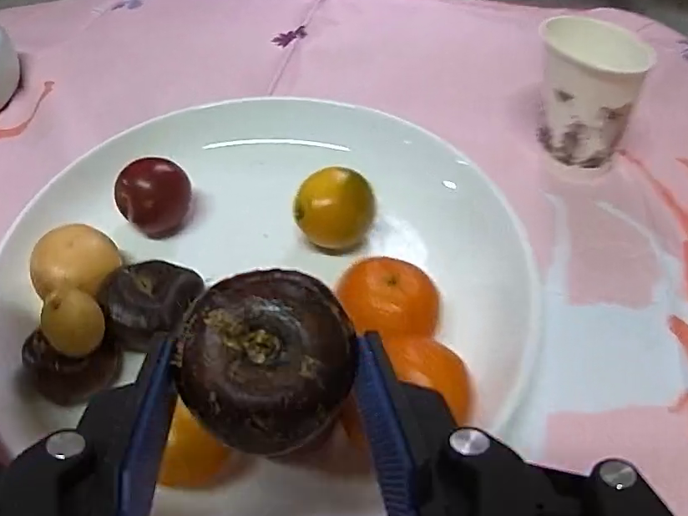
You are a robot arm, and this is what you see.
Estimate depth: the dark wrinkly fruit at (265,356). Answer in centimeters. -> 10.5cm
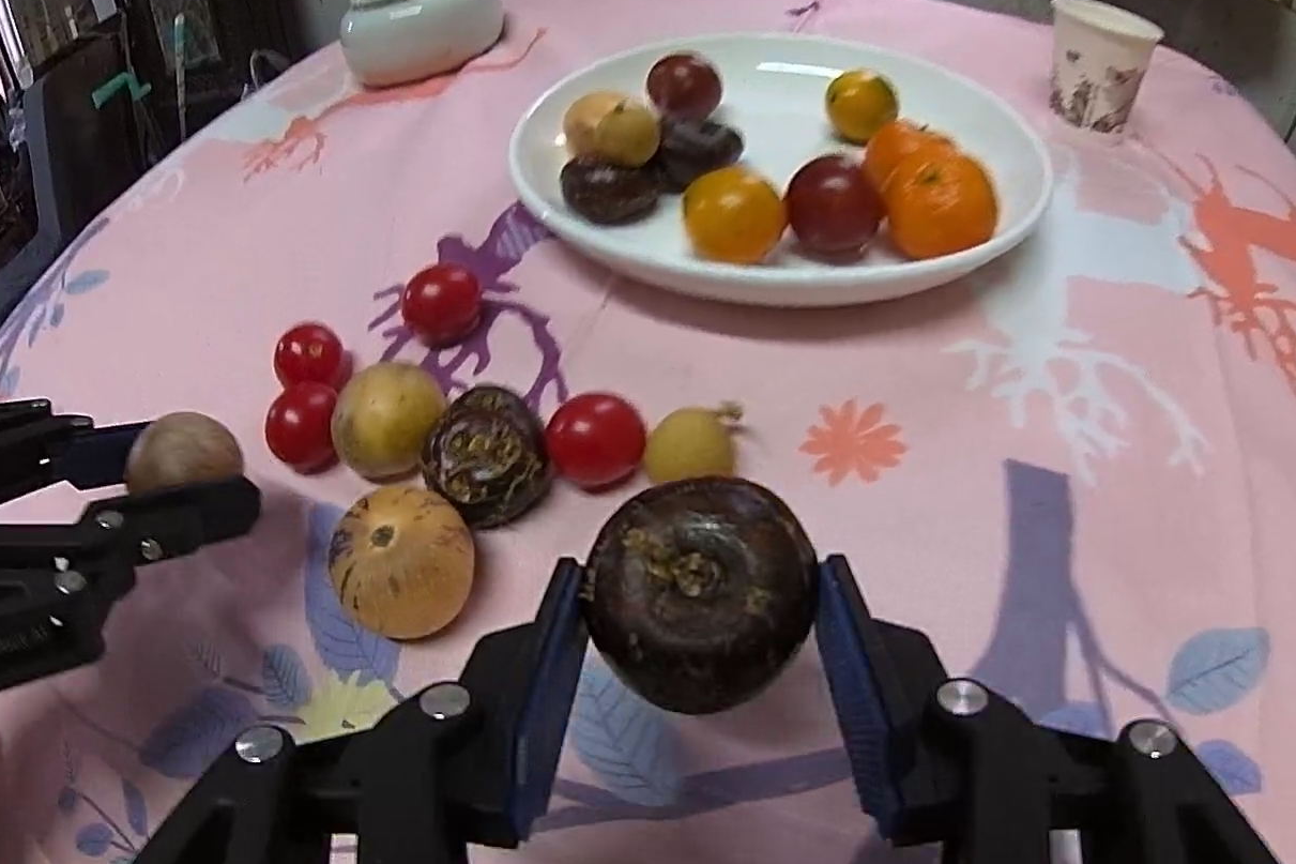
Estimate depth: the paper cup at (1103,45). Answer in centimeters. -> 28.6cm
